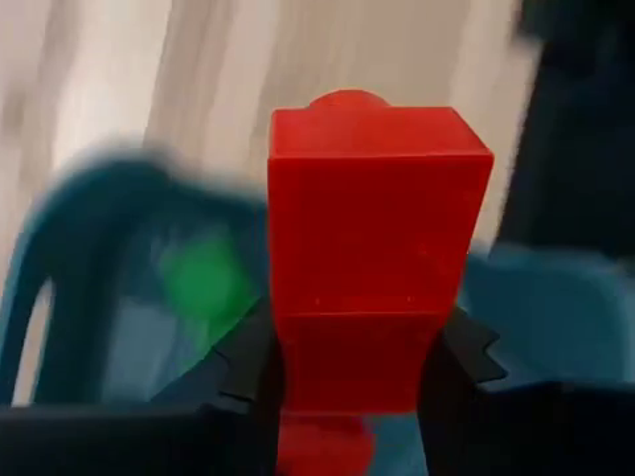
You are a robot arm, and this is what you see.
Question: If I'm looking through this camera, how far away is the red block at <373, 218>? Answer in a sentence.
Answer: Its depth is about 6.8 cm.

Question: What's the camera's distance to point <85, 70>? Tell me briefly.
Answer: 17.8 cm or so.

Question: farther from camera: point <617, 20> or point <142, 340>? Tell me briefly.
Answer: Point <617, 20>, I'd say.

